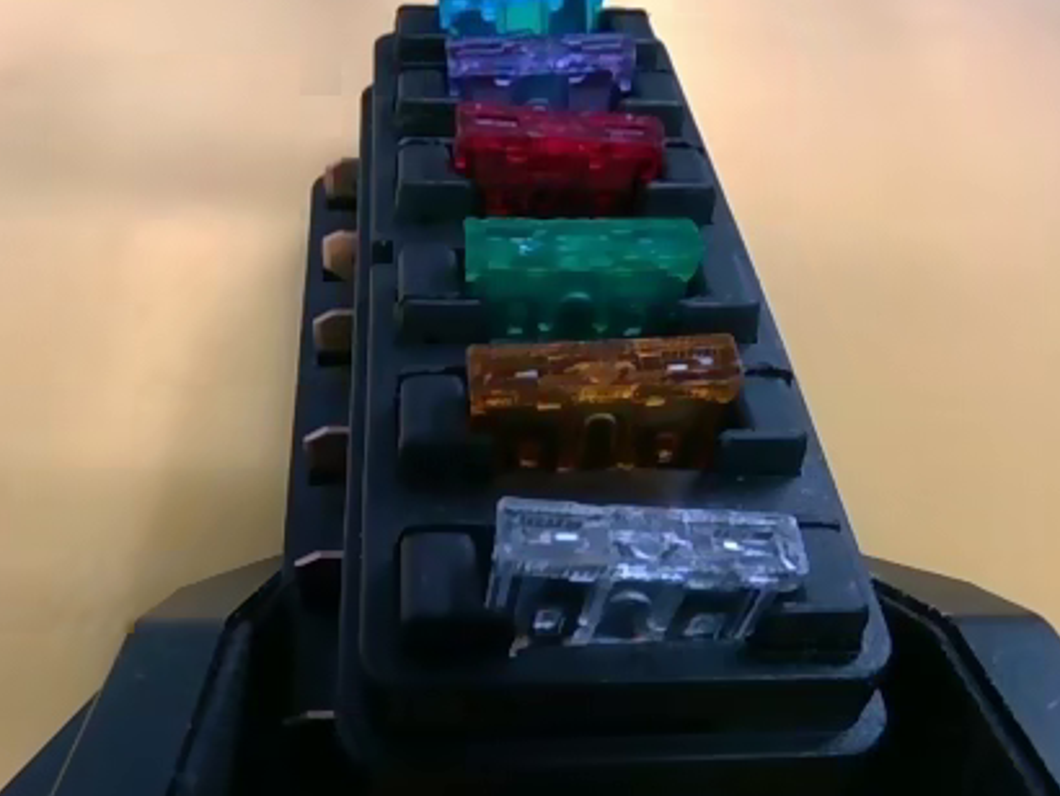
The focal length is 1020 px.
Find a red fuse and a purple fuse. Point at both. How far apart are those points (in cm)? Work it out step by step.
Red fuse: at (544, 161), depth ≈ 10.3 cm
Purple fuse: at (549, 71), depth ≈ 11.0 cm
Difference in the image plane ≈ 1.3 cm
Depth difference = 11.0 − 10.3 = 0.7 cm
Distance = √(difference in the image plane² + depth difference²) = √(1.3² + 0.7²) = 1.5 cm
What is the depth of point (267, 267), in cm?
13.6
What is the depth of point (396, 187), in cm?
10.6
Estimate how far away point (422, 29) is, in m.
0.123
